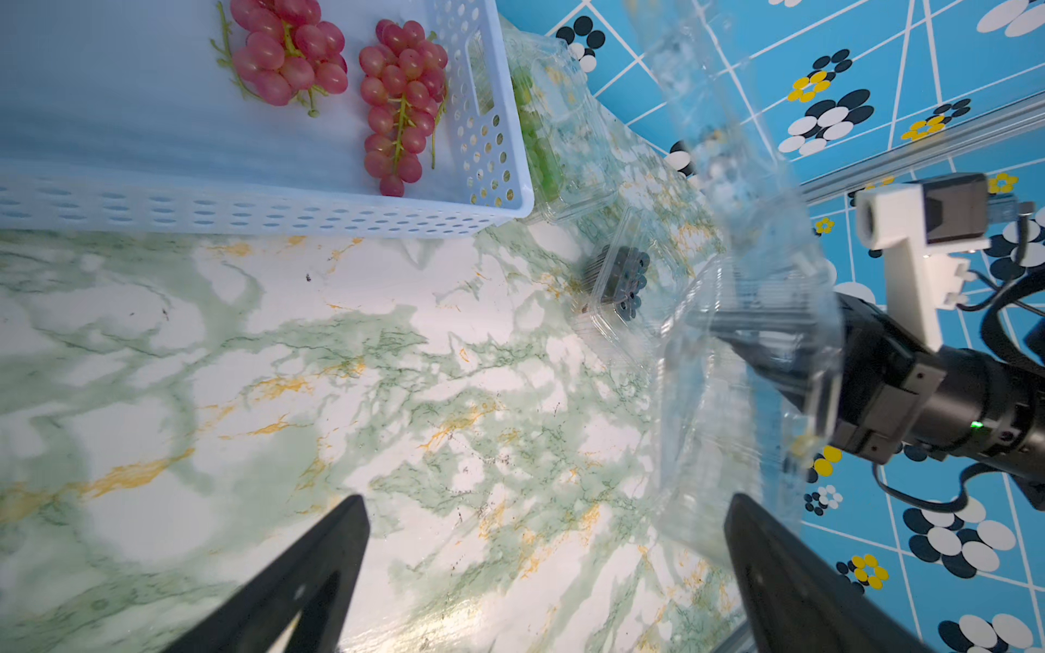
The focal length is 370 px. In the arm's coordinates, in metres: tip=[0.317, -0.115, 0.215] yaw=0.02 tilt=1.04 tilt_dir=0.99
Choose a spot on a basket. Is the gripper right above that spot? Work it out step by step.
Basket: pixel (136, 143)
Where the gripper would land: (321, 470)
Gap right in the image ≈ -0.122 m
Gap up in the image ≈ 0.163 m
Image right, in the arm's axes = (cos(yaw), sin(yaw)) = (cos(0.02), sin(0.02)) = (1.000, 0.020)
Image up, in the arm's axes = (-sin(yaw), cos(yaw)) = (-0.020, 1.000)
Move = gap right × image right + gap up × image up = -0.122 × (1.000, 0.020) + 0.163 × (-0.020, 1.000) = (-0.125, 0.161) m
New position = tip + move = (0.317, -0.115) + (-0.125, 0.161) = (0.192, 0.046) m
Length of the move = √((-0.125)² + 0.161²) = 0.204 m
Lined up (within 0.02 m)? 0.204 ≥ 0.02, so no
